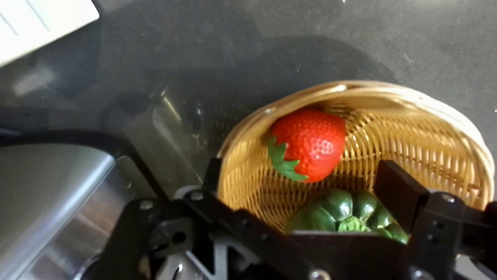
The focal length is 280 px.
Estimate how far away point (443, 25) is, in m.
0.16
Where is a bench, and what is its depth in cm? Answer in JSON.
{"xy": [218, 39], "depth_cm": 17.7}
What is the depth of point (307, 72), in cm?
18.2
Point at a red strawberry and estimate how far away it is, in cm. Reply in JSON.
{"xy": [314, 144], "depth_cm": 16.2}
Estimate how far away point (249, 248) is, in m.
0.08
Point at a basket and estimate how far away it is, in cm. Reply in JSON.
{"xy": [404, 136], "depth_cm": 17.3}
